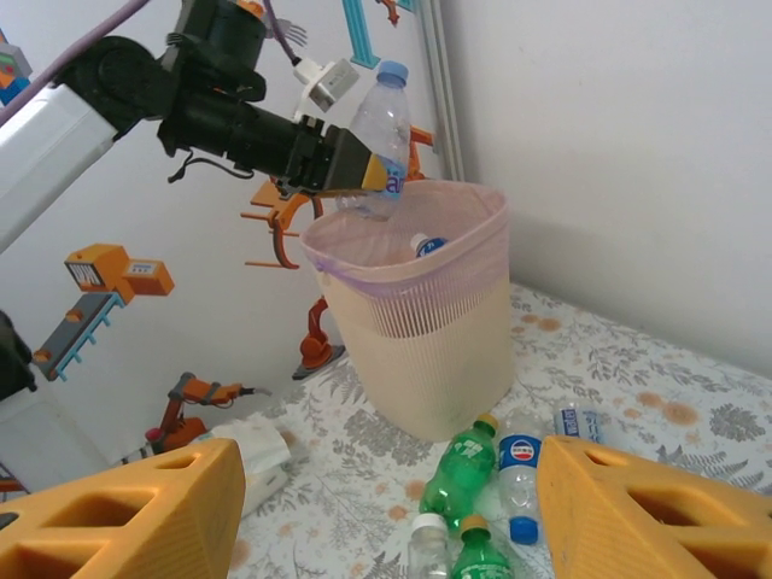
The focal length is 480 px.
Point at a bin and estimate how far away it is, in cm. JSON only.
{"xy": [422, 327], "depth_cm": 55.2}
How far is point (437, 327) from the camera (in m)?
0.557
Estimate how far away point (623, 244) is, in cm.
79.8
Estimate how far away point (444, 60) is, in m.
0.894
